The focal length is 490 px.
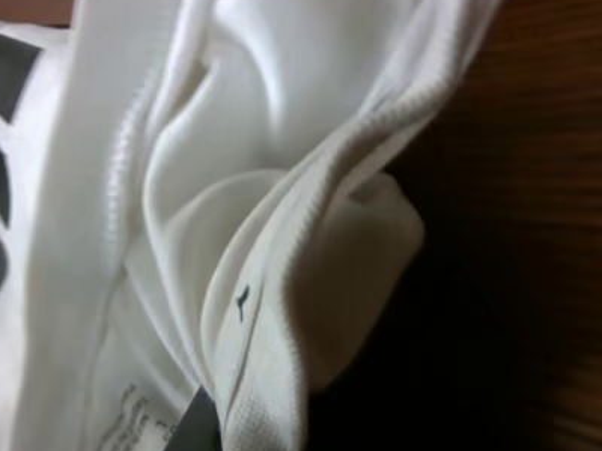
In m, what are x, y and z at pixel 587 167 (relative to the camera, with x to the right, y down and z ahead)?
(0.047, -0.009, 0.083)

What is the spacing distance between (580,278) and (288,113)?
63mm

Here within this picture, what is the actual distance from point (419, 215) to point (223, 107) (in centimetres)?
5.0

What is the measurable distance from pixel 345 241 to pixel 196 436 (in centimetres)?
4.3

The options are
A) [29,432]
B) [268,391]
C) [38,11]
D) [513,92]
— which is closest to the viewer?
[268,391]

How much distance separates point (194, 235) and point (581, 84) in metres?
0.078

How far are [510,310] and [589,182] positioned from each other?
25 millimetres

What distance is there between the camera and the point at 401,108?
0.296 ft

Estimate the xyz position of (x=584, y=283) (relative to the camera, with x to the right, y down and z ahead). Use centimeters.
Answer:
(4.5, 0.9, 8.2)

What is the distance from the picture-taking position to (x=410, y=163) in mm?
106

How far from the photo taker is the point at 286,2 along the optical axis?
103 millimetres

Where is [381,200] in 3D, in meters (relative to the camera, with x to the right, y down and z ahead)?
(0.015, -0.005, 0.096)

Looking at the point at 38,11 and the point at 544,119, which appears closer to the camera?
the point at 544,119

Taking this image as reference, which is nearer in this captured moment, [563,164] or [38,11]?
[563,164]

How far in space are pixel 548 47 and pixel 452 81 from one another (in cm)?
1.7

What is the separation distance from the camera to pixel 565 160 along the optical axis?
0.086 m

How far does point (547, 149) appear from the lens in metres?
0.088

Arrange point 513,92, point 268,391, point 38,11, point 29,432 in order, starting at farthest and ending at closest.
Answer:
1. point 38,11
2. point 29,432
3. point 513,92
4. point 268,391

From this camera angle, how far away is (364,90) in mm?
101

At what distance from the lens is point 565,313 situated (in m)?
0.083

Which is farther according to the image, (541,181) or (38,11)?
(38,11)

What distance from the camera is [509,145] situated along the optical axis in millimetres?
92

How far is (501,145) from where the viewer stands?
0.305 feet
